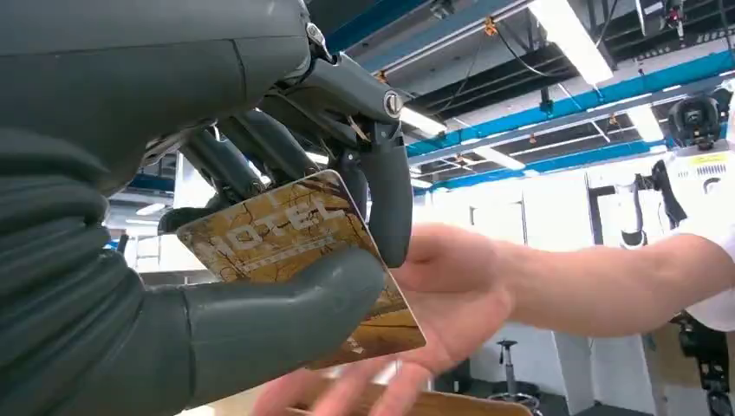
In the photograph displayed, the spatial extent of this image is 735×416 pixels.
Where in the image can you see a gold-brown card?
(303, 260)

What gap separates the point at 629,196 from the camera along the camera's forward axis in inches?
63.17

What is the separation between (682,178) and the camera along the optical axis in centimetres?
147.1

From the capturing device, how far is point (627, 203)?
63.21 inches
